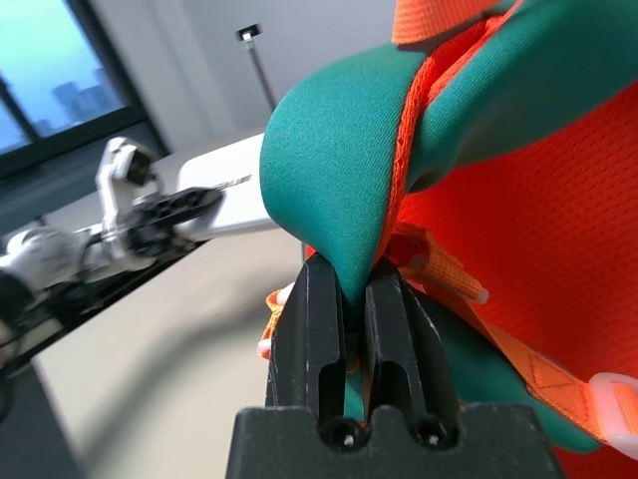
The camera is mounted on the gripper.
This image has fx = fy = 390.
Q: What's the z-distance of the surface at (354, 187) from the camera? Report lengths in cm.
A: 9.5 centimeters
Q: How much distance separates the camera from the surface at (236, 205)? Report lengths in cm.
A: 37.8 centimeters
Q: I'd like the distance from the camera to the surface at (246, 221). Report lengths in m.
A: 0.366 meters
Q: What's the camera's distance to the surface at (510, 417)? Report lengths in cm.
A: 6.0 centimeters
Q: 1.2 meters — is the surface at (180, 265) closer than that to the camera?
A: yes
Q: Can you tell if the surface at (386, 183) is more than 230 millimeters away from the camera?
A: no
